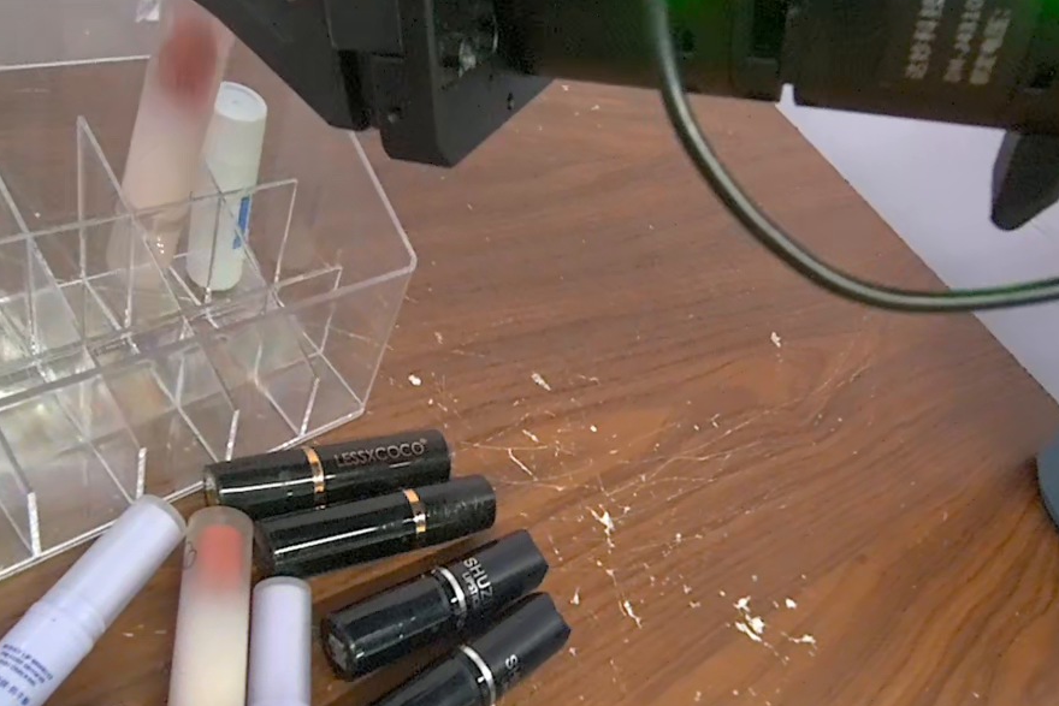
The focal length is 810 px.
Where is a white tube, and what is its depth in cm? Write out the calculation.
Position in the image: (232, 194)
Edge pixels: (209, 291), (240, 84)
Apparent size = √((240 − 209)² + (291 − 84)²) = 209 px
True size ≈ 7.0 cm
Depth = focal length × true size / apparent size = 810 × 7.0 / 209 = 27.1 cm
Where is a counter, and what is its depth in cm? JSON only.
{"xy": [810, 547], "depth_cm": 36.5}
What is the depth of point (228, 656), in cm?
22.0
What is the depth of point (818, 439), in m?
0.417
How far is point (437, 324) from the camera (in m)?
0.350
